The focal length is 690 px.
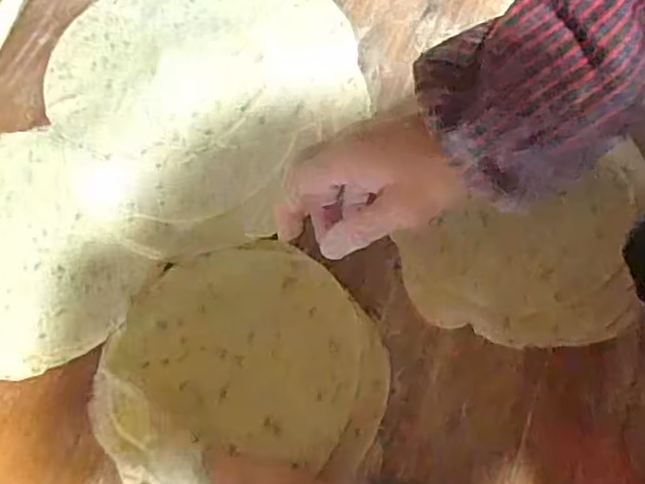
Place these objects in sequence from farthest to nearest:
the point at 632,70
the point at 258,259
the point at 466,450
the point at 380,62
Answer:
1. the point at 380,62
2. the point at 258,259
3. the point at 466,450
4. the point at 632,70

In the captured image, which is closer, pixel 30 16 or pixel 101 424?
pixel 101 424

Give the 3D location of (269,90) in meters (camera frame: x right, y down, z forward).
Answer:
(-0.037, -0.109, 0.490)

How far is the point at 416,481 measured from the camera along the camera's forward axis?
0.408 m

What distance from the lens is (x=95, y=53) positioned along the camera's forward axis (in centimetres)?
52.8

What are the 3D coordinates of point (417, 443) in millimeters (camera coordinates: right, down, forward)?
(58, 119, 415)

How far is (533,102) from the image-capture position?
1.107 ft

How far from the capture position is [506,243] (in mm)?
446

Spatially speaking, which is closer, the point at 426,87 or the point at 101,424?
the point at 426,87

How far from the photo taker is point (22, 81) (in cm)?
53.2

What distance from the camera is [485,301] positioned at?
424 millimetres

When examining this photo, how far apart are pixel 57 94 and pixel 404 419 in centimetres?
34.0

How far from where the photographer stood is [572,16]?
327 mm

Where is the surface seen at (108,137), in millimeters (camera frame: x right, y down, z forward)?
(-146, -73, 483)

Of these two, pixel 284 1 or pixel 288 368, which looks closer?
pixel 288 368

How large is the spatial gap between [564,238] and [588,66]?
141 mm

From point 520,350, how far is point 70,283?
11.28 inches

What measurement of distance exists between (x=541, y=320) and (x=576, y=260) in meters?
0.047

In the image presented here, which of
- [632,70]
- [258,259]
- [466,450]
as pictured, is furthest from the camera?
[258,259]

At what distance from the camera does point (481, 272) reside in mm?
435

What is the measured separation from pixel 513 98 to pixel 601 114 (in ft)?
0.152

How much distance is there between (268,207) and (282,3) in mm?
176

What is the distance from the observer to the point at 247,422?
416mm
